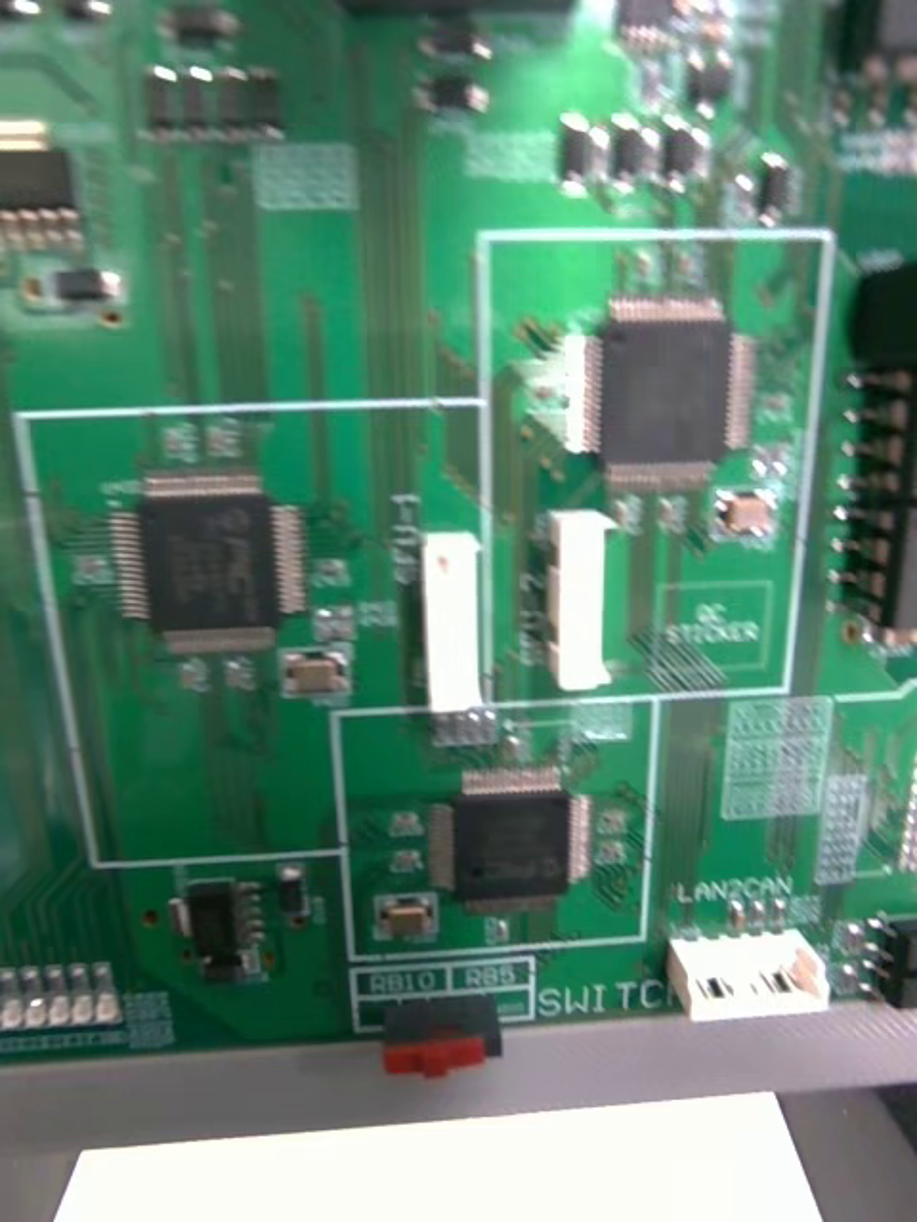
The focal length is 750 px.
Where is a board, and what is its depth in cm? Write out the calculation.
Pixel: (386, 516)
Edge pixels: (458, 18), (458, 1064)
Span in pixels = 1064 - 18 = 1046 px
Actual span ~ 7.7 cm
Distance from the camera = focal length * actual span / span in pixels = 750 * 7.7 / 1046 = 5.5 cm
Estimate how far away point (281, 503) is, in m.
0.055
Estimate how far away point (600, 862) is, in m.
0.065
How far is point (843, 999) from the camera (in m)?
0.071
